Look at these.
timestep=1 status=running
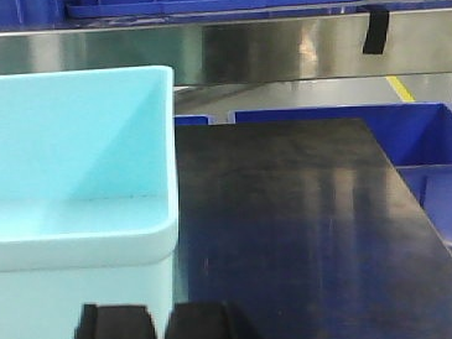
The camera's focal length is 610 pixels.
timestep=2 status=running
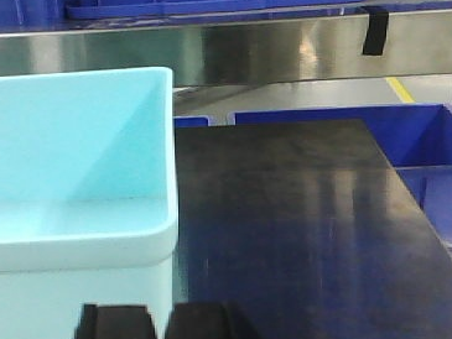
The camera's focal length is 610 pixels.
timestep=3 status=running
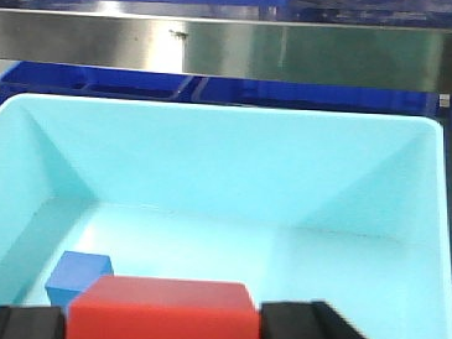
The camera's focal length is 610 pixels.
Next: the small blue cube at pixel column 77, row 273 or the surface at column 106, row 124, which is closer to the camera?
The small blue cube at pixel column 77, row 273.
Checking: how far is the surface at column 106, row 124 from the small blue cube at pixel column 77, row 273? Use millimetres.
~128 millimeters.
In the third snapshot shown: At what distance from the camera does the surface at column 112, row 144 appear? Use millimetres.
~479 millimeters.
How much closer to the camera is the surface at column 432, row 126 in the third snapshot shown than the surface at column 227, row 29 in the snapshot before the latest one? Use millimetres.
169 millimeters.
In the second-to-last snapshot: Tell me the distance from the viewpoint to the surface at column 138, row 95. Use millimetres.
~442 millimeters.
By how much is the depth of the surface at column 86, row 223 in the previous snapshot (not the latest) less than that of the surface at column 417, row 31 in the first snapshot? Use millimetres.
168 millimeters.
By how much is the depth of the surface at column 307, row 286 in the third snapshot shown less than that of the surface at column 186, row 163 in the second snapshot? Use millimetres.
106 millimeters.
